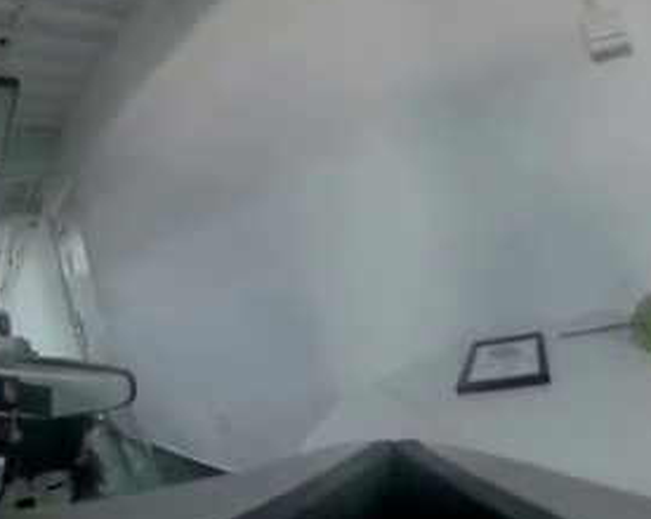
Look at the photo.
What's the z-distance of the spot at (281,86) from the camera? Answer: Estimated at 1049 millimeters.
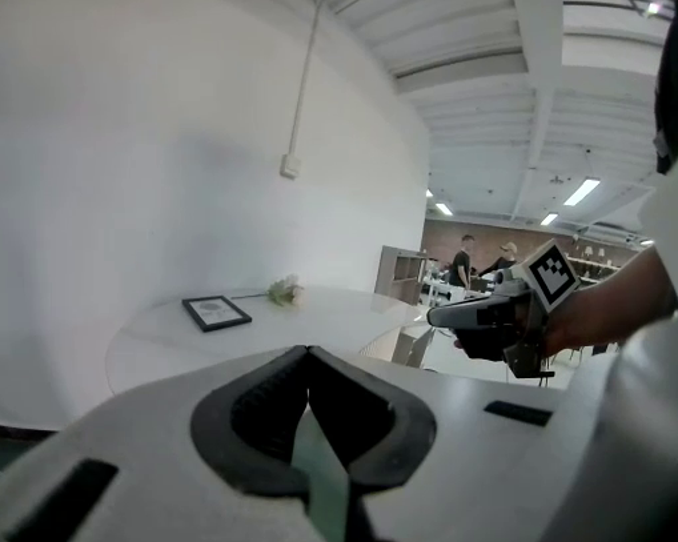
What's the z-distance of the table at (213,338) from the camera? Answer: Estimated at 435 millimeters.
